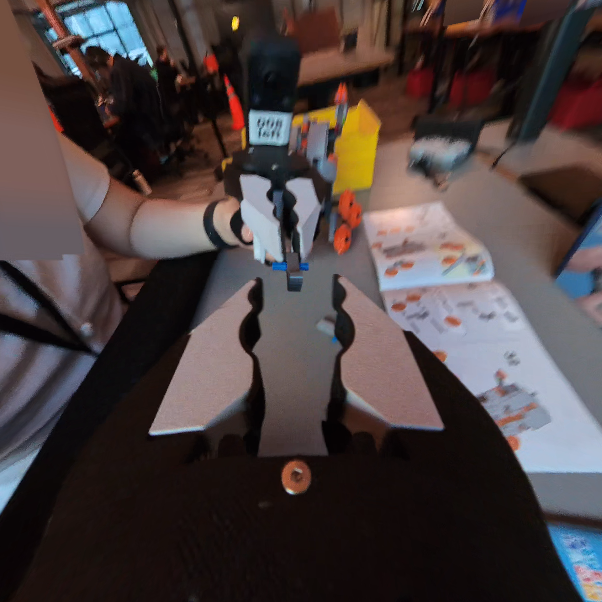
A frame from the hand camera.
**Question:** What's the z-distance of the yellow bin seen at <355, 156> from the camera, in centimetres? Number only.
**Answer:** 45.0

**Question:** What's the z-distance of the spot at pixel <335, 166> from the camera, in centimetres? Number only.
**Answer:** 34.7

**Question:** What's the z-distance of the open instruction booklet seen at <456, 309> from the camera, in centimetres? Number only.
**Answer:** 26.3

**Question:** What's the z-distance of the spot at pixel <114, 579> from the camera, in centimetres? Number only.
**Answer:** 3.8

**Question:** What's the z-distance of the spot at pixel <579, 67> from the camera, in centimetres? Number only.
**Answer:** 216.7

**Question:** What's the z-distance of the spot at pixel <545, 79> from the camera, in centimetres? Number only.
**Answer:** 43.4

